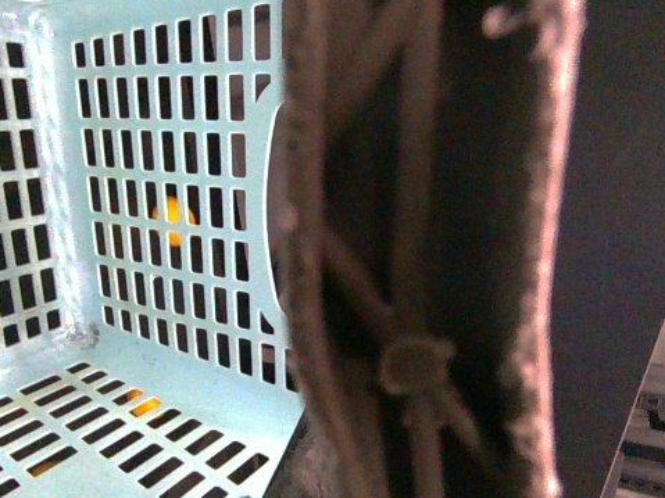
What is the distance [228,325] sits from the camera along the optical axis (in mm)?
304

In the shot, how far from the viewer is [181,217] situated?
0.980 feet

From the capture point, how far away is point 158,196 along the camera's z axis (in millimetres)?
300

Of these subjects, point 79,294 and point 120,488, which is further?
point 79,294

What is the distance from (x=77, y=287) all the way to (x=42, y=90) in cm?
11.9

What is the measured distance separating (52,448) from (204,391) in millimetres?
83

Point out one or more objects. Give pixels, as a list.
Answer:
- brown handle [438, 283]

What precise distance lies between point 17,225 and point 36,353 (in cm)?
8.0

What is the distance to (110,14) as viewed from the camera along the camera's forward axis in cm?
27.9

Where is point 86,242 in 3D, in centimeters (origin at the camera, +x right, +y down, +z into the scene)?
(-15.1, -0.4, 33.1)

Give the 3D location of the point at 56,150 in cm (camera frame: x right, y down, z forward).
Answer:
(-15.9, -5.7, 31.2)

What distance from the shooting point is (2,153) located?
292mm

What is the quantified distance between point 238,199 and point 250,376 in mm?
100

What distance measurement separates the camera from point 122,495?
24.2cm

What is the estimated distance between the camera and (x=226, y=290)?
29.9cm

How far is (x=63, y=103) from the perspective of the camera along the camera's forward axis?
1.012 feet
